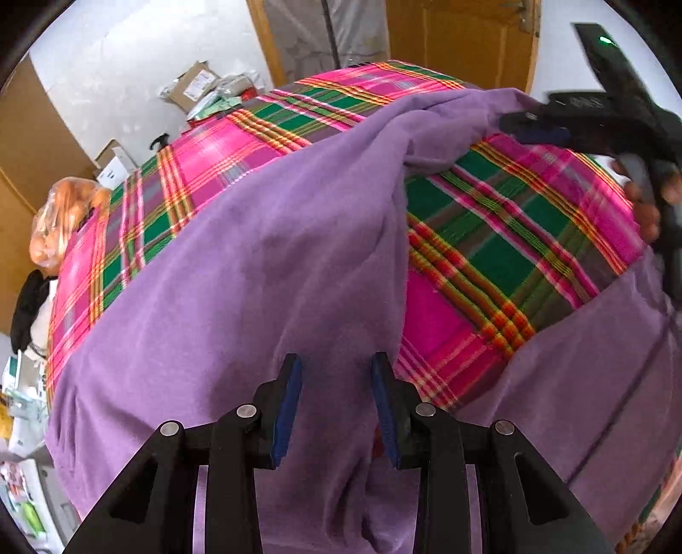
Q: Depth to the spot at 470,272, please. (in centimeters) Just the number.
A: 14.6
Q: Please tell me the depth of the spot at 197,377 as seen from the camera. (in centimeters) Just the number.
A: 12.7
Q: please estimate depth for the spot at 160,234
(in centimeters) Just the number.
A: 21.0
